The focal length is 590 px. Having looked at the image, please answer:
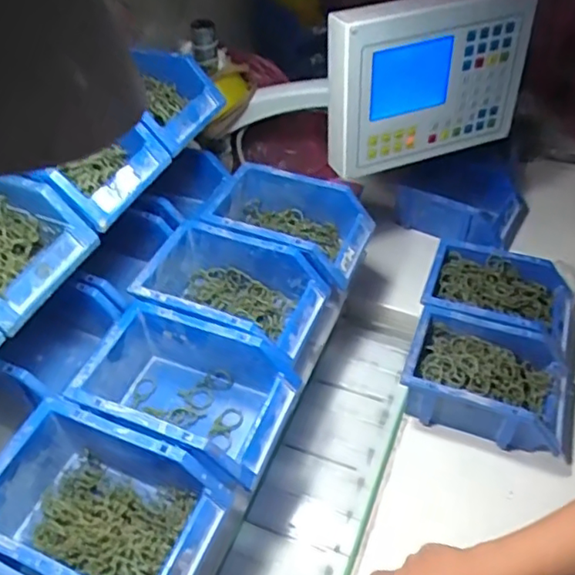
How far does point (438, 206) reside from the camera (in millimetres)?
872

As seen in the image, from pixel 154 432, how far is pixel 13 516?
14.8cm

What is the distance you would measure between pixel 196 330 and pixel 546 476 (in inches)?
16.19

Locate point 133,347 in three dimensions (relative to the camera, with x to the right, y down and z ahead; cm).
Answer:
(-15.3, 6.0, 59.2)

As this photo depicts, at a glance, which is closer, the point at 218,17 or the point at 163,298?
the point at 163,298

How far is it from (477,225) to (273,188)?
1.031 feet

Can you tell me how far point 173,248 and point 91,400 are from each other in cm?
20.5

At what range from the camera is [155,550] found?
1.591 ft

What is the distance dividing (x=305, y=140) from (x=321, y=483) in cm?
56.7

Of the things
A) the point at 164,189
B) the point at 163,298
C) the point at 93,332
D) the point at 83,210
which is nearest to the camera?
the point at 83,210

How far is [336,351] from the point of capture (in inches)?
30.33

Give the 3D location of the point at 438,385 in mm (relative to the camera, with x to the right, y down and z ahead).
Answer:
(162, 105, 640)

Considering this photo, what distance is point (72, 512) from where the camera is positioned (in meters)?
0.504

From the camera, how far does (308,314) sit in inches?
24.98

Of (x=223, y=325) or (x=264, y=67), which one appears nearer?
(x=223, y=325)

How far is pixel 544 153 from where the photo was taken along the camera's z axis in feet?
3.283

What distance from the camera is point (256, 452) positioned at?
0.531m

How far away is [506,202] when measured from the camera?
903 mm

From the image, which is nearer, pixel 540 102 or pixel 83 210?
pixel 83 210

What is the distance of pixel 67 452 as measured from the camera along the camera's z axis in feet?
1.816

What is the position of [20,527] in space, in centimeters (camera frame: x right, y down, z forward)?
(-23.0, 20.7, 51.3)

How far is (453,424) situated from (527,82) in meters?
0.605

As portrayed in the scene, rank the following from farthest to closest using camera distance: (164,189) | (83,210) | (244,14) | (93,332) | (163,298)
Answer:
(244,14) > (164,189) > (93,332) > (163,298) > (83,210)
